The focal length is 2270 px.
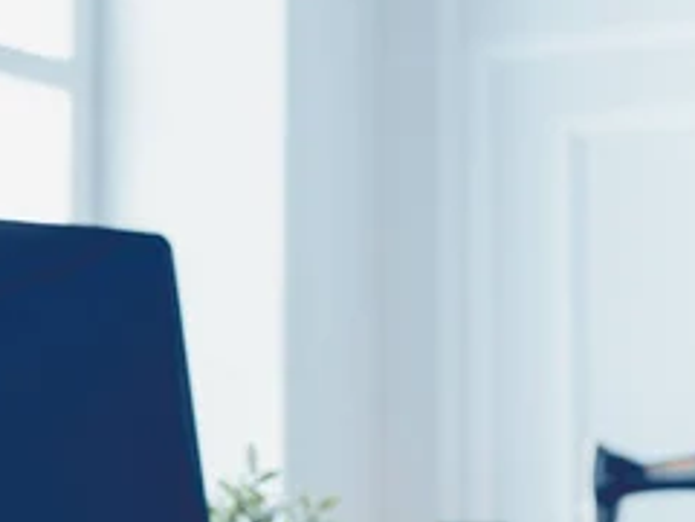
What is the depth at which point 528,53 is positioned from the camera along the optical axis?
380cm

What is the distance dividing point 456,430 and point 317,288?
346 mm

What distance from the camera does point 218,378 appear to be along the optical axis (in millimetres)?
3573

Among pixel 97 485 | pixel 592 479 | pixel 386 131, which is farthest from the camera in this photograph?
pixel 386 131

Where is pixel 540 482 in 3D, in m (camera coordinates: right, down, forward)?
(0.32, 0.36, 3.71)

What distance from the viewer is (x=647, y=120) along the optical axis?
369 centimetres

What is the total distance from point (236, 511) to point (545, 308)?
136 cm

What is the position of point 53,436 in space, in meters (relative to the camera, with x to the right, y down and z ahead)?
(-0.24, 0.15, 1.91)

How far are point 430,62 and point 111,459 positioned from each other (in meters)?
2.02

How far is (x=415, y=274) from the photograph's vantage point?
12.6 feet

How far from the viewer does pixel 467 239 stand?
3800 mm

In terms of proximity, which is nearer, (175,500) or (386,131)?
(175,500)

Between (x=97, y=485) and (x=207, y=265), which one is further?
(x=207, y=265)

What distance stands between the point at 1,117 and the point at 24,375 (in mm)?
1622

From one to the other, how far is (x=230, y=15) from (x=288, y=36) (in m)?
0.11

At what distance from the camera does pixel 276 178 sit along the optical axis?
357cm

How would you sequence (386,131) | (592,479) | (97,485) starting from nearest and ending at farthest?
(97,485) → (592,479) → (386,131)

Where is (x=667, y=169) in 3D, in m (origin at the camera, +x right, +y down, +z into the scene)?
(0.52, -0.15, 3.67)

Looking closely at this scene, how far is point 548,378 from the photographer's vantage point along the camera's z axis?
147 inches

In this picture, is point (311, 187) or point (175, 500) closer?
point (175, 500)

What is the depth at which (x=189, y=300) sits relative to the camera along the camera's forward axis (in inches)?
143

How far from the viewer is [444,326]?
150 inches

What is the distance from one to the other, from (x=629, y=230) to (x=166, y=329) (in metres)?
1.75
